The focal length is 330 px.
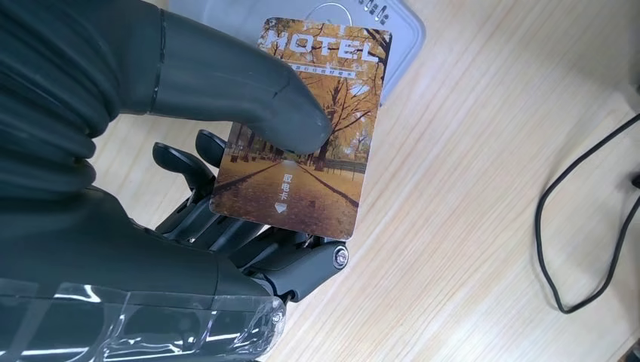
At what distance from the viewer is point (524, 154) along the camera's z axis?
0.282 metres

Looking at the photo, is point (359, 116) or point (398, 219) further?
point (398, 219)

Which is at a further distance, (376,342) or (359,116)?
(376,342)

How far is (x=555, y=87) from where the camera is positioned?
0.268 metres

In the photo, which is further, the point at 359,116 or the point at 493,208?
the point at 493,208

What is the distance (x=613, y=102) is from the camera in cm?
27.9

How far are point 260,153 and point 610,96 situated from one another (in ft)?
1.035

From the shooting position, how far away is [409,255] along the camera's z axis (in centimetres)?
28.4

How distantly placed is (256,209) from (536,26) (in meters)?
0.261

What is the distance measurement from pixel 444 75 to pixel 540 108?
96 mm

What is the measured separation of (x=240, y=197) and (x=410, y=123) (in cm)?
16.4

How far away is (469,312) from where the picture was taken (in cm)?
32.1

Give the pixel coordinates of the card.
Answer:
(344, 143)

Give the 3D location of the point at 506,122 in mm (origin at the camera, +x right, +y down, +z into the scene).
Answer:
(157, -53, 270)

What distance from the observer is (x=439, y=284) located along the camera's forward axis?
30.1 centimetres

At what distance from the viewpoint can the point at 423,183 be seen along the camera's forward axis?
268 mm

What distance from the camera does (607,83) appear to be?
0.273 meters

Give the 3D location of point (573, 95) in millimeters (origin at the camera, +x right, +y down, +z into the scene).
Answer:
(215, -76, 273)
